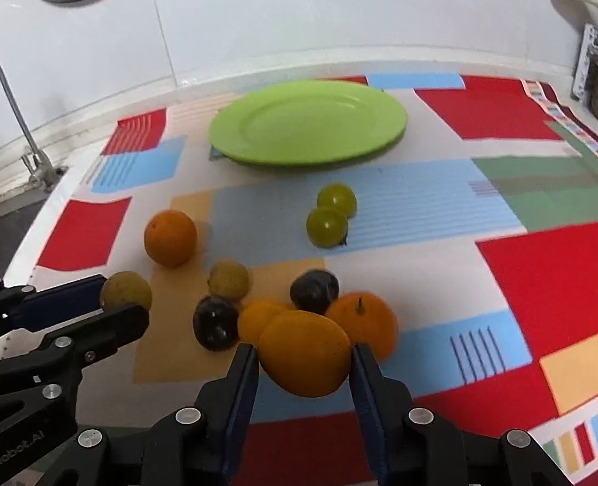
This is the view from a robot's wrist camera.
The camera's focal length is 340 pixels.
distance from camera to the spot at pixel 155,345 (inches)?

I'd say 7.5 inches.

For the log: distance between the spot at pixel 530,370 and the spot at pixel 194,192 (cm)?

About 30.2 centimetres.

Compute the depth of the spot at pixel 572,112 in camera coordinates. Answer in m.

Maybe 0.395 metres.

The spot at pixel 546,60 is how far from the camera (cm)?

It's 42.4 centimetres away.

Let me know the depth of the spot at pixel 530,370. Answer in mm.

I'd say 150 millimetres.

